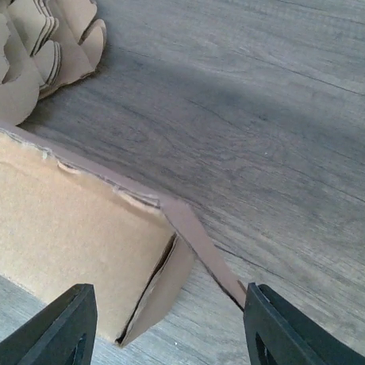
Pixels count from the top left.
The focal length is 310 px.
How far to the left or right of where the gripper is pointing is the box @ [31, 206]? Reply in plain English.

The lateral shift required before the jaws line up with the box @ [31, 206] is 69 millimetres left.

The box @ [31, 206]: still ahead of the fingertips after they advance 30 millimetres in the direction they face? Return a boolean.

True

